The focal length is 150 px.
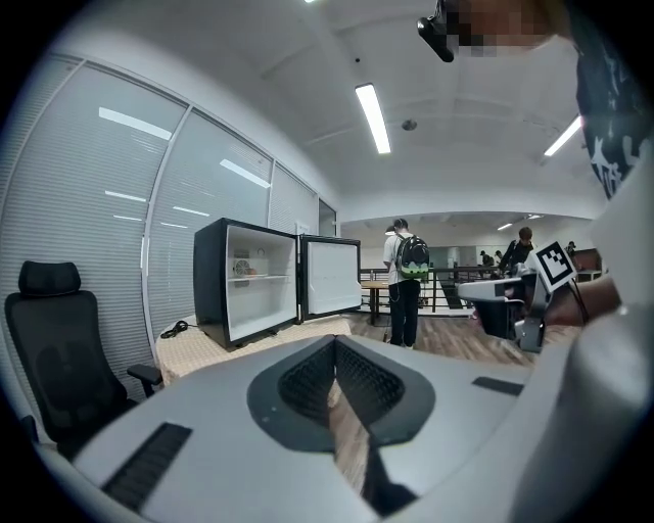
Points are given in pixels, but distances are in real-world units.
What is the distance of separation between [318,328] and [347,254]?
46.5 cm

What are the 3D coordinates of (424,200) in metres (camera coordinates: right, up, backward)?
(2.029, 1.282, -2.842)

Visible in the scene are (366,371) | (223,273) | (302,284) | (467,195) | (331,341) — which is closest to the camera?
(366,371)

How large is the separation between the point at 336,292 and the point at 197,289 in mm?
712

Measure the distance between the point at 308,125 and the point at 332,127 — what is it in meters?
0.445

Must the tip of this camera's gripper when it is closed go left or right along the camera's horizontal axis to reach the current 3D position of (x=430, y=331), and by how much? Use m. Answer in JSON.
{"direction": "right", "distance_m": 1.596}

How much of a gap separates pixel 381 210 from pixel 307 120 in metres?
2.324

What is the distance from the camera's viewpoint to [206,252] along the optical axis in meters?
0.524

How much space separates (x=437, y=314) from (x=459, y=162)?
3293 mm

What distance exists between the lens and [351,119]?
2.100 meters

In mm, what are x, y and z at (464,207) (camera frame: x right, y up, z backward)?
(2797, 1102, -2486)

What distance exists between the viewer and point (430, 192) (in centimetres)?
277.1

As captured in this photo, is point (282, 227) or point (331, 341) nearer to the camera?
point (331, 341)

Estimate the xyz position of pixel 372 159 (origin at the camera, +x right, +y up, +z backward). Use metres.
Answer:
(0.981, 2.266, -3.022)

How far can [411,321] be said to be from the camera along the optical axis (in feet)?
5.361

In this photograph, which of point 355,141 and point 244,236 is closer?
point 244,236

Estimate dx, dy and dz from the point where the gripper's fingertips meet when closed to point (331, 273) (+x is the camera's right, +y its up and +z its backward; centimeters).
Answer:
(1.0, -1.6, -77.2)

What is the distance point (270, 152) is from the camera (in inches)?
63.23

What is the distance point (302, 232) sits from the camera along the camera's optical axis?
2276 millimetres

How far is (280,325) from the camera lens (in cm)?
69.7

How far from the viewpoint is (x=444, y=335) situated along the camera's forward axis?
5.965ft

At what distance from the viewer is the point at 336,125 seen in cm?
224.7

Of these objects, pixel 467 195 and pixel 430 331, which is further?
pixel 467 195

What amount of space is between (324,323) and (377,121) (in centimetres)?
231.6

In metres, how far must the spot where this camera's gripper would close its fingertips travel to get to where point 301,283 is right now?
0.707

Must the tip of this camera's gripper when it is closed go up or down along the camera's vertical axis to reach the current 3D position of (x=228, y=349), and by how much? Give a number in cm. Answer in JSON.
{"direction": "down", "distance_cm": 28.1}

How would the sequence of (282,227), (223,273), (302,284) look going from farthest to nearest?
(282,227) > (302,284) > (223,273)
